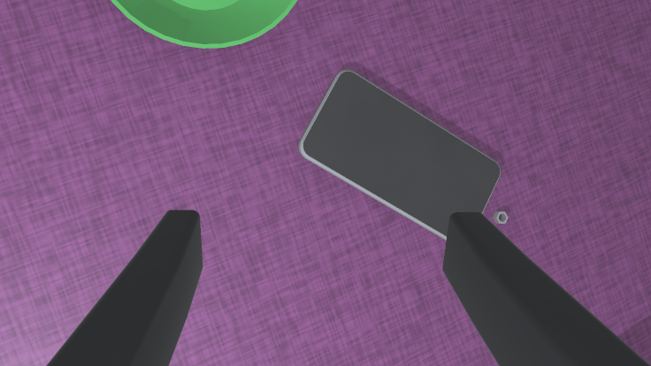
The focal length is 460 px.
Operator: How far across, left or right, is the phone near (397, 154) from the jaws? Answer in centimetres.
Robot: 7.6 centimetres to the right
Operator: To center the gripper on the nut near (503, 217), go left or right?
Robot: right
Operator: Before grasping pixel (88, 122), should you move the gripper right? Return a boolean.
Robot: false
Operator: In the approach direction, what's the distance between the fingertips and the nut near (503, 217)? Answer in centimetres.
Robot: 23.8 centimetres
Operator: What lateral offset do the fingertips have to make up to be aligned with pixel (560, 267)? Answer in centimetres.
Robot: 22.4 centimetres to the right
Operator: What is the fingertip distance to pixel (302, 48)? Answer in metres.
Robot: 0.256 metres
